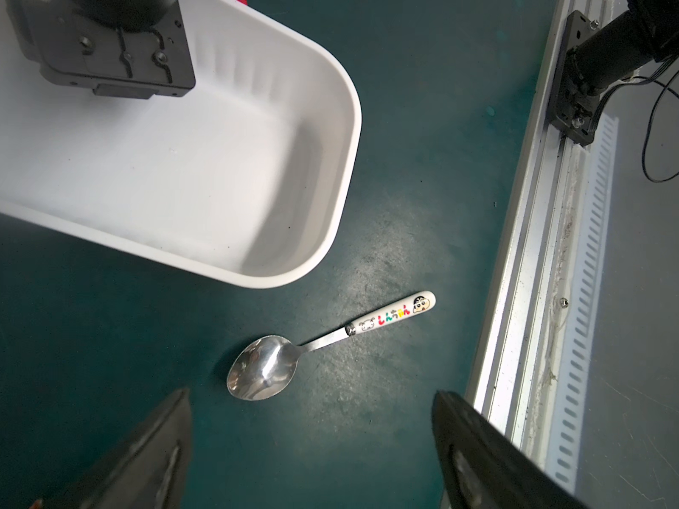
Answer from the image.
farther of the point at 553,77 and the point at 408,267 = point at 553,77
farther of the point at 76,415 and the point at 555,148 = point at 555,148
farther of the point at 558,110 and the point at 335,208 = point at 558,110
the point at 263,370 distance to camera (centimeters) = 18.6
